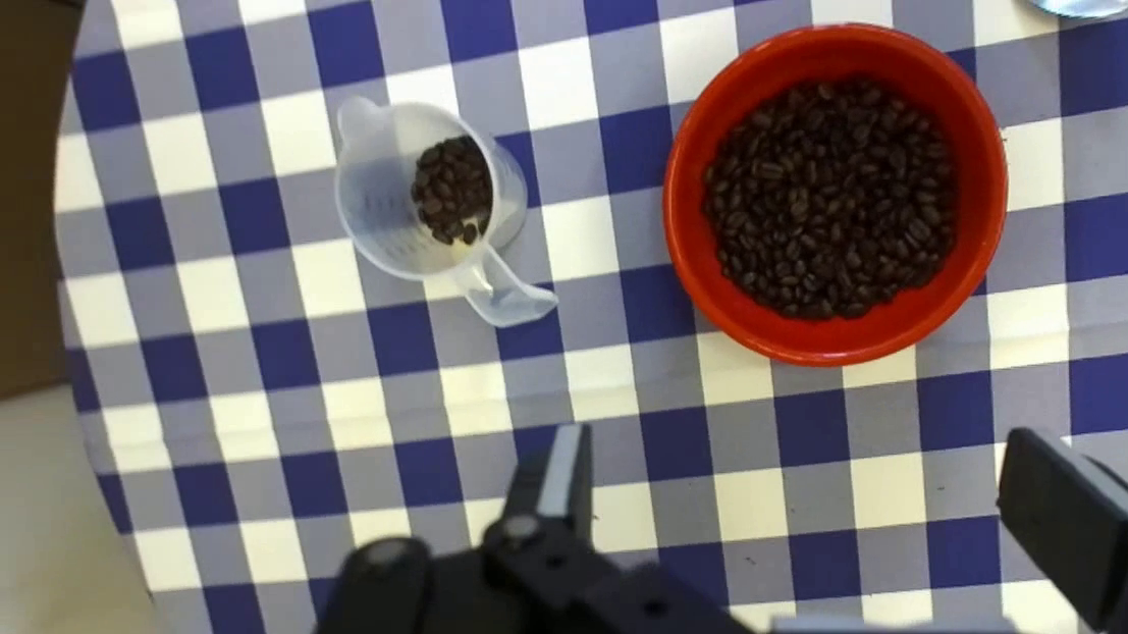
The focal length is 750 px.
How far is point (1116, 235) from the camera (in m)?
0.395
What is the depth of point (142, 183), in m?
0.469
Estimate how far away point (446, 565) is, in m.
0.112
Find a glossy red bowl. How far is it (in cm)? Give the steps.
Location: (826, 52)
Edges: (663, 195), (1006, 195)
Size in the image = 1006 − 663 = 343 px
Physical size ≈ 16.0 cm
Depth = focal length × physical size / size in the image = 750 × 16.0 / 343 = 35.0 cm
